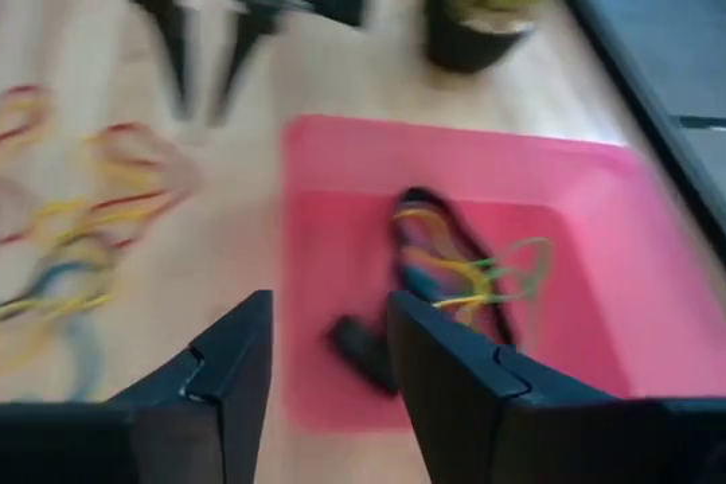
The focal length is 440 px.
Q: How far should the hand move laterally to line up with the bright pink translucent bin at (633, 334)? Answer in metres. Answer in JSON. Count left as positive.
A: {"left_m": -0.217}
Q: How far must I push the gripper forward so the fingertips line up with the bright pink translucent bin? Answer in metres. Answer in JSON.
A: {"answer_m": 0.159}
